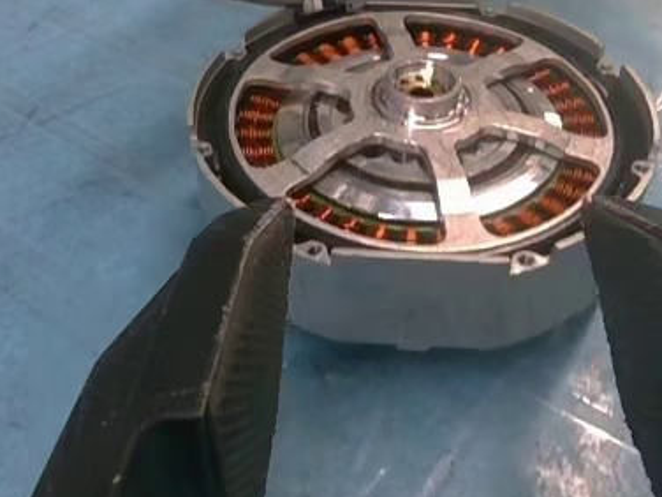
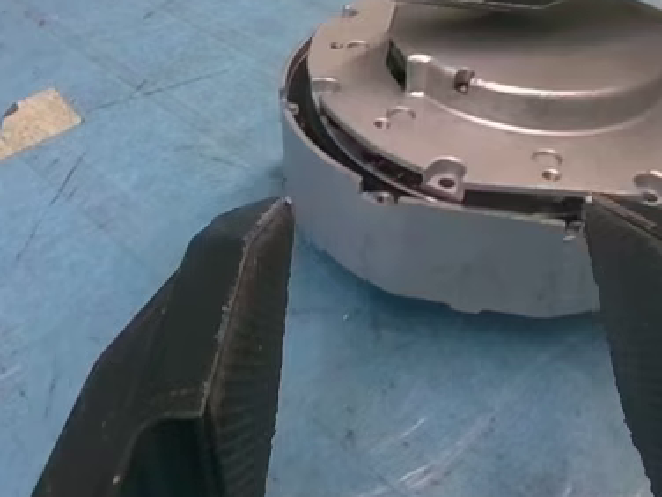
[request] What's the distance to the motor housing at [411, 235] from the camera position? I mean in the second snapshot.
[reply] 0.124 meters.
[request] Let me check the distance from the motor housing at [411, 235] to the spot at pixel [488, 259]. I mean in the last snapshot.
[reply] 0.014 meters.
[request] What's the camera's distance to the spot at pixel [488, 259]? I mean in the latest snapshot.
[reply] 0.123 meters.
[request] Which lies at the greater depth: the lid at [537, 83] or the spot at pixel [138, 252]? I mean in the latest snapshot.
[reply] The spot at pixel [138, 252].
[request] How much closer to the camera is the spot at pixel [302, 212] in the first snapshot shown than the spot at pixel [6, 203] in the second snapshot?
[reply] 0.052 meters.
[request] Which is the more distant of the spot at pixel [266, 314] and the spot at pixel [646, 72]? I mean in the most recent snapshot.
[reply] The spot at pixel [646, 72].
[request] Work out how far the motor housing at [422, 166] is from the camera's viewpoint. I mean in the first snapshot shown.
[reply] 0.132 meters.
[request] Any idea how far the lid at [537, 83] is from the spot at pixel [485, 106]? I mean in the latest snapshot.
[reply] 0.010 meters.
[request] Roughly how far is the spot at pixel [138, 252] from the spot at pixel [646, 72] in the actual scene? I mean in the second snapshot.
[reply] 0.114 meters.
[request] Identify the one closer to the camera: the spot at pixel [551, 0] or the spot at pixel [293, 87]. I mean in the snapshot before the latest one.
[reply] The spot at pixel [293, 87].
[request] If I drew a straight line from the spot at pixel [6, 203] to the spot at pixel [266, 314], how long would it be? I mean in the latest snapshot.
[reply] 0.110 meters.
